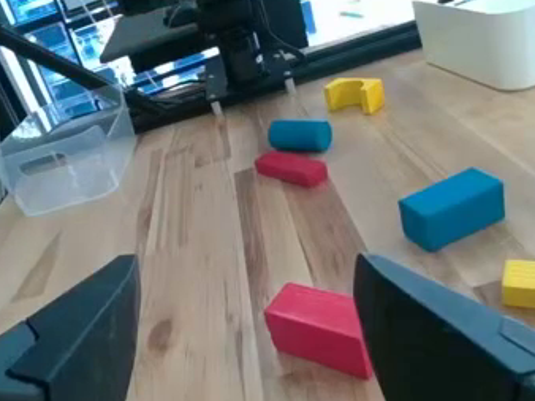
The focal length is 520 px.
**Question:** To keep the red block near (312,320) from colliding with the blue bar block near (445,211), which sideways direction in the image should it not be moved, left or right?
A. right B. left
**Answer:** A

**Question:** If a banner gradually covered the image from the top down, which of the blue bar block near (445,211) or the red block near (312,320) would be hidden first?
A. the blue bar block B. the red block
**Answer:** A

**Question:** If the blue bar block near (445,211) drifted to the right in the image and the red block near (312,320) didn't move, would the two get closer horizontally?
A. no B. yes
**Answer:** A

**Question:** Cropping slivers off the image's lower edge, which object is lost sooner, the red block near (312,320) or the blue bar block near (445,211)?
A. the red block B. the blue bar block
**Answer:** A

